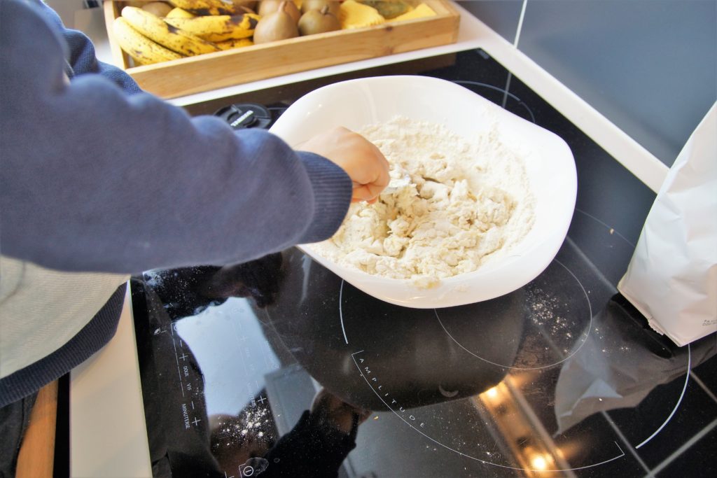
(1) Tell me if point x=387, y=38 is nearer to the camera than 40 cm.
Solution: No
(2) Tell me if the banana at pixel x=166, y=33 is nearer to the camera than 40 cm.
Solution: No
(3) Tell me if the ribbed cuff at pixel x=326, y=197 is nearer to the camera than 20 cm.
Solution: No
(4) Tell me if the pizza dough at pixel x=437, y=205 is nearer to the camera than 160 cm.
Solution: Yes
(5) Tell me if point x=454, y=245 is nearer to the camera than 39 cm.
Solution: No
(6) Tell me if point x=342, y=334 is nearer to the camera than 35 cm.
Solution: No
